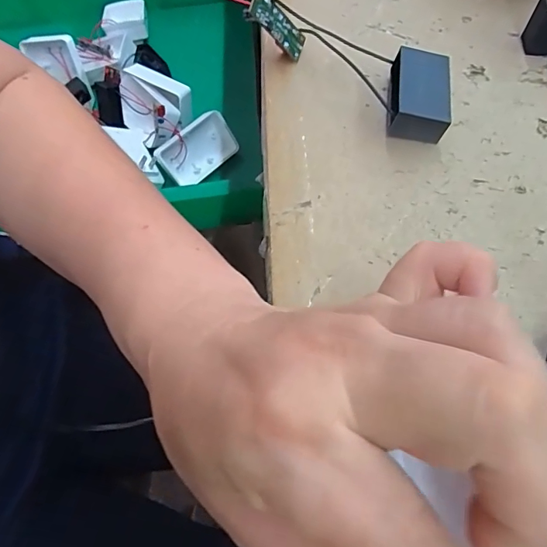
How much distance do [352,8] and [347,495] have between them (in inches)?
11.33

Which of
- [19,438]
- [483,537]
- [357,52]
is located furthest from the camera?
[19,438]

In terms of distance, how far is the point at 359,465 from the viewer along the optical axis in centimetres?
10.0

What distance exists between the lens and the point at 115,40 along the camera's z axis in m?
0.592

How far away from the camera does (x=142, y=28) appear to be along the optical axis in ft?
1.971

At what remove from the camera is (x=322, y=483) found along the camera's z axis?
0.098 metres

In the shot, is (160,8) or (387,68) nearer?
(387,68)

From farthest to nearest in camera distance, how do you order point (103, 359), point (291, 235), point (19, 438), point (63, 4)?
point (63, 4), point (103, 359), point (19, 438), point (291, 235)

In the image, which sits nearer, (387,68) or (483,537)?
(483,537)

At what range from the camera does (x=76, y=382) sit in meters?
0.347

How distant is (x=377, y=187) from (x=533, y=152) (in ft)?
0.297

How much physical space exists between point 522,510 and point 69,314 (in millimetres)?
353

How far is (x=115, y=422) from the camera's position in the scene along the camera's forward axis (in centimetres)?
33.8

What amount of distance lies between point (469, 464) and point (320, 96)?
214 mm

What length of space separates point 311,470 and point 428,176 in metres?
0.174

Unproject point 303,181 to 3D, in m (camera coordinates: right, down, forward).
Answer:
(0.016, -0.047, 0.226)

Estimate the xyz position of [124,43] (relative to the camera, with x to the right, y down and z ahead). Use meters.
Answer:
(-0.196, -0.305, 0.591)

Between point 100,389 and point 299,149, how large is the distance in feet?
0.778

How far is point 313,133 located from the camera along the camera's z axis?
24.0cm

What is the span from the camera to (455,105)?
0.800 ft

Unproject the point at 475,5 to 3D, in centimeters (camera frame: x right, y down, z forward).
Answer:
(13.2, -17.6, 27.5)

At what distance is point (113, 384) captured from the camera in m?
0.354

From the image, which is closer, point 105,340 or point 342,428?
point 342,428
